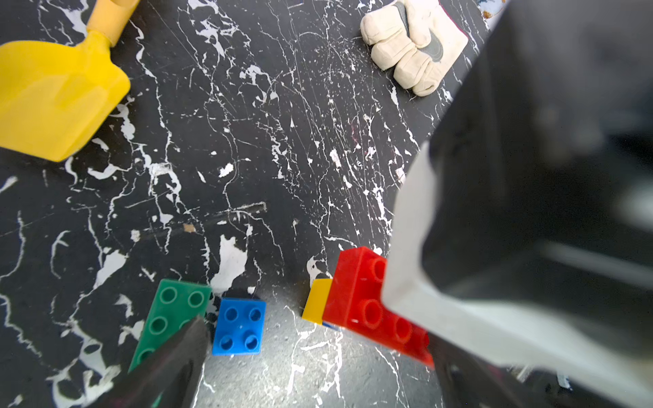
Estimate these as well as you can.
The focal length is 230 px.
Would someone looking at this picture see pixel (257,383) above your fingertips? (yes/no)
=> no
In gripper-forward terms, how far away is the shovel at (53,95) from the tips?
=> 4.1 inches
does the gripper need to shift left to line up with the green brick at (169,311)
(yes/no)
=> yes
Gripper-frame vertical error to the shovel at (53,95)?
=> 3.1 inches up
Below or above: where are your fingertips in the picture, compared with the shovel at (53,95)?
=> below
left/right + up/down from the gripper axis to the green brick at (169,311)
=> 3.6 inches left, 1.3 inches down
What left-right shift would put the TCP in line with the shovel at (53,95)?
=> 7.1 inches left
